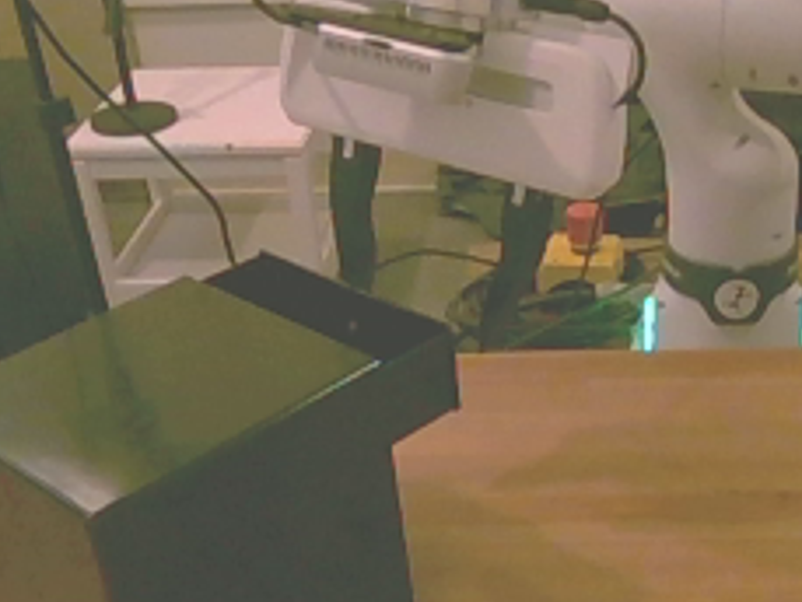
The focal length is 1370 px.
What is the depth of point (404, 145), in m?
0.72
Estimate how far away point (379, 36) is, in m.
0.71
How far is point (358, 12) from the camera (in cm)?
70.0
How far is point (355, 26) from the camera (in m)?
0.71
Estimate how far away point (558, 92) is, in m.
0.67
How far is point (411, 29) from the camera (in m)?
0.69
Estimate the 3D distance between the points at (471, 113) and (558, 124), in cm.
5.1
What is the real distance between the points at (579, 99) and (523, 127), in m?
0.04
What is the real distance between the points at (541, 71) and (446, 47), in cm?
5.0
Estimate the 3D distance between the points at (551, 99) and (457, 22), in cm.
6.1
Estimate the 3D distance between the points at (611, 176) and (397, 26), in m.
0.14
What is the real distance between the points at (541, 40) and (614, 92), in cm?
4.4
